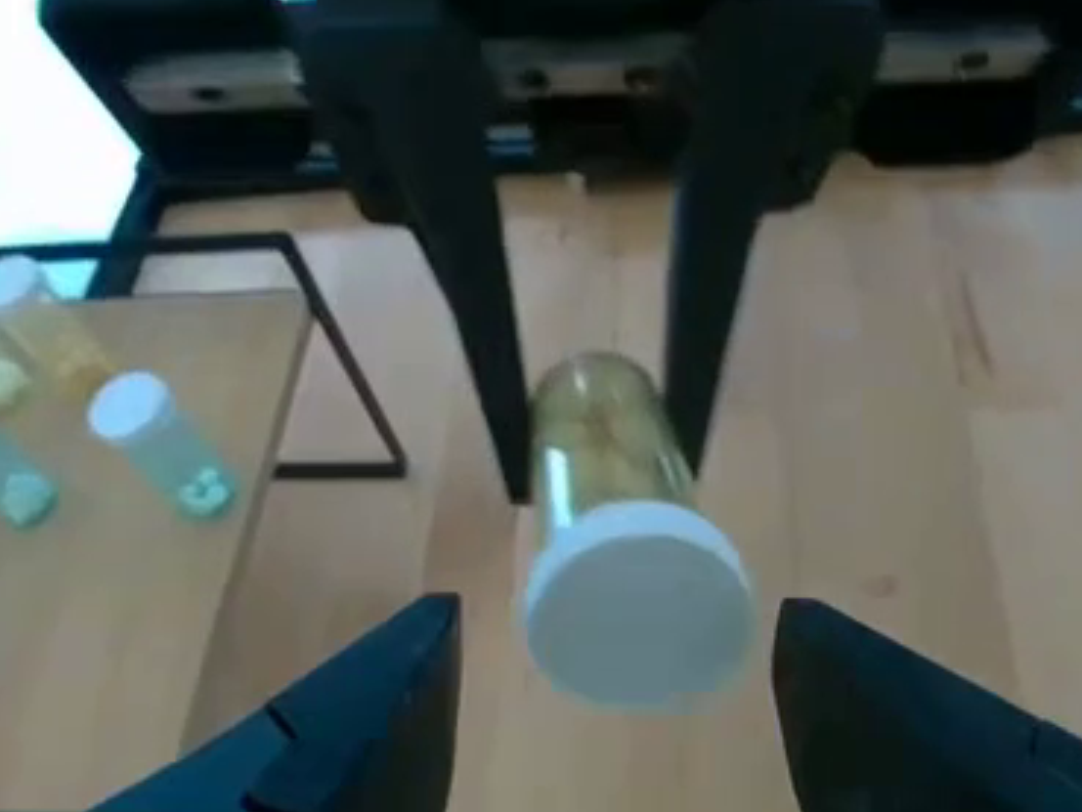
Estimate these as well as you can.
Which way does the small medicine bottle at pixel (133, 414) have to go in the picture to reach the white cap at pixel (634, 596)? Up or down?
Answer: Down.
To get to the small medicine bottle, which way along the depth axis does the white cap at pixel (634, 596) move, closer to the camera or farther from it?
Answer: Farther.
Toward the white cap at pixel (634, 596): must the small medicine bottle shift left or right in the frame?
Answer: Right.
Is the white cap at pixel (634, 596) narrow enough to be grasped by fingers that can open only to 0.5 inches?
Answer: No.
